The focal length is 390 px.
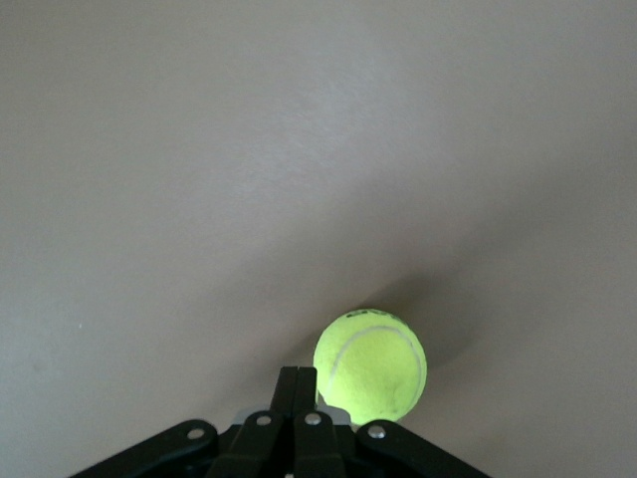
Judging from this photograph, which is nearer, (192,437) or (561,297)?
(192,437)

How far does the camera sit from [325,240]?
246mm

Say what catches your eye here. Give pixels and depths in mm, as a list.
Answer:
- ball [370, 365]: 205 mm

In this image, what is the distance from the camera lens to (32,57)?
0.781ft

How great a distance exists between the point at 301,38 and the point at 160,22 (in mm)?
86

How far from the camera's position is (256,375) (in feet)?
0.850

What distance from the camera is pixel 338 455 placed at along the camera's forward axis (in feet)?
0.312

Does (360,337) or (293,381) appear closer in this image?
(293,381)

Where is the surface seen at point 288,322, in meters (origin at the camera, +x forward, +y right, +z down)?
(0.254, -0.022, 0.052)

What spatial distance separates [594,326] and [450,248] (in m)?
0.107

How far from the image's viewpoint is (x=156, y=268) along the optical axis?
0.252m

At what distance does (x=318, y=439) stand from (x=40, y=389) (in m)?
0.256

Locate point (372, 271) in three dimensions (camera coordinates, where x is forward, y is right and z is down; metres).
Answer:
(0.248, 0.033, 0.018)

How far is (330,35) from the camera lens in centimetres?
23.1

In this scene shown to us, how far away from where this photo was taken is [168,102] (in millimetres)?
239

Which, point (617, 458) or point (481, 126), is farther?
point (617, 458)

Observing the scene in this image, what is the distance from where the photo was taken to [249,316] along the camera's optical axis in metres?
0.254

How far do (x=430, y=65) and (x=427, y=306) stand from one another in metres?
0.149
